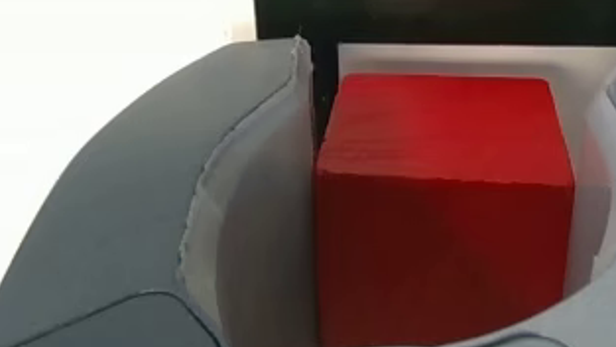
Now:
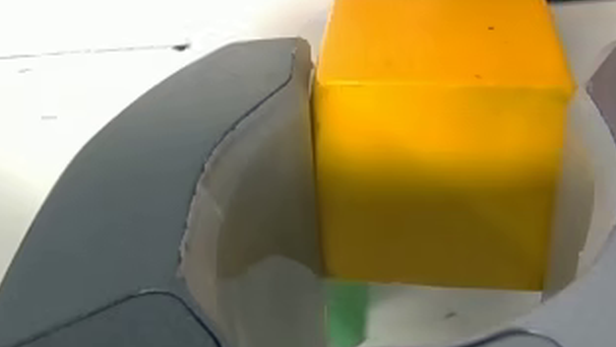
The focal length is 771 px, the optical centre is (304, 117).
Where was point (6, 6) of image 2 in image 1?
out of view
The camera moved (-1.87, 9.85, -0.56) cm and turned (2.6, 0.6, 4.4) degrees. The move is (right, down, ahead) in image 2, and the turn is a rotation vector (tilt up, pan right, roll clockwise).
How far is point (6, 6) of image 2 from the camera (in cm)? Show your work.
In image 1: out of view, so can't triangulate
Estimated depth ≈ 22.6 cm
